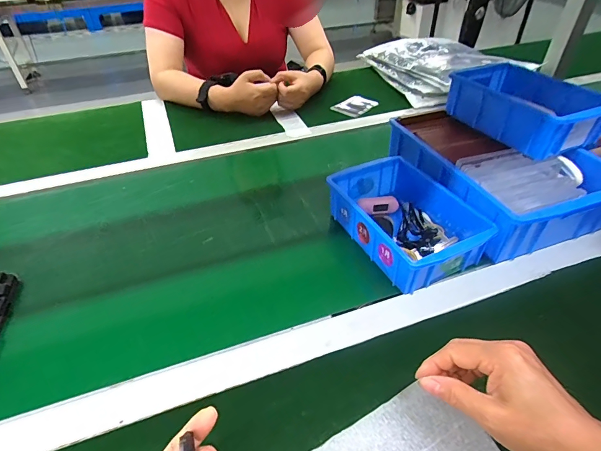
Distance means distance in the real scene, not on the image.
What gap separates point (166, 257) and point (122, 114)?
49.6cm

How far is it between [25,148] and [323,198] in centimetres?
60.8

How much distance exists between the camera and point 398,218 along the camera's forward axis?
0.529 metres

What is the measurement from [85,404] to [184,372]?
3.67 inches

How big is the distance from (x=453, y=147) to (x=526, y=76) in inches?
6.02

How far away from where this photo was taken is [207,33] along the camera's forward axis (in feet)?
2.992

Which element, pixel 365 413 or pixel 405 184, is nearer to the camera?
pixel 365 413

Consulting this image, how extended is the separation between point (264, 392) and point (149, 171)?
1.476 feet

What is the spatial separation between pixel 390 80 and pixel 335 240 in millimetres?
580

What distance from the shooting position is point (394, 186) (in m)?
0.580

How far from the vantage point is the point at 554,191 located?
48.8 centimetres

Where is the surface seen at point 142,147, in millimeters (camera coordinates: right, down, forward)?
(-307, -151, 722)

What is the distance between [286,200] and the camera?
58.8cm

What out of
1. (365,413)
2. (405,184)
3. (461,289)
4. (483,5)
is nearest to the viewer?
(365,413)

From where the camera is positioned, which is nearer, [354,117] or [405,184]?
[405,184]

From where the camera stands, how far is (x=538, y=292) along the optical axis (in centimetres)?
45.2

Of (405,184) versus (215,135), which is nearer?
(405,184)

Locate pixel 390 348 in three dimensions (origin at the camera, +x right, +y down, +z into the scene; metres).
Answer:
(0.096, 0.132, 0.398)

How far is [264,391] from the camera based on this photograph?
1.184 feet

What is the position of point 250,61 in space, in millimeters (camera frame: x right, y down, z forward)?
(-133, -431, 976)

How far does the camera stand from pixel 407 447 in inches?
12.70

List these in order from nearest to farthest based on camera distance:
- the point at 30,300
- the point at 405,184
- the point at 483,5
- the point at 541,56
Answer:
the point at 30,300 < the point at 405,184 < the point at 541,56 < the point at 483,5

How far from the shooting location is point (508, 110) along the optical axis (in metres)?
0.508
